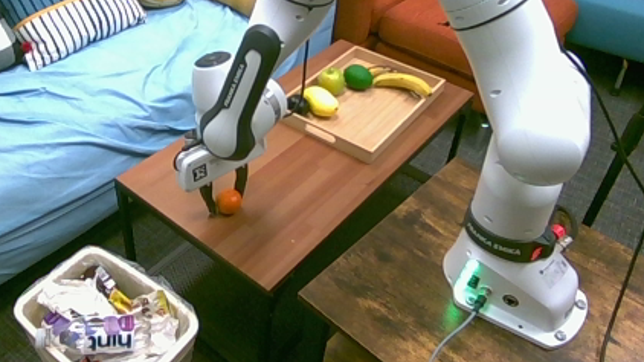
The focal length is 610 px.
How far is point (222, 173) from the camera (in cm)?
119.1
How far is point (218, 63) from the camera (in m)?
1.06
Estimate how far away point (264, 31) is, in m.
0.90
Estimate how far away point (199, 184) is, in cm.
116.5
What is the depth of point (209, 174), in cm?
117.3
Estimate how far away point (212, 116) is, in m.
1.00
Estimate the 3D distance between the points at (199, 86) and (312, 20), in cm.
26.2
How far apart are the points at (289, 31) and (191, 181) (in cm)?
39.0
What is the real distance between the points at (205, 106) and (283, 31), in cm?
25.4
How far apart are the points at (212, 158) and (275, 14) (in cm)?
36.5
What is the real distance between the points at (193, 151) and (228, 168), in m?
0.09
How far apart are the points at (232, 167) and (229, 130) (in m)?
0.23
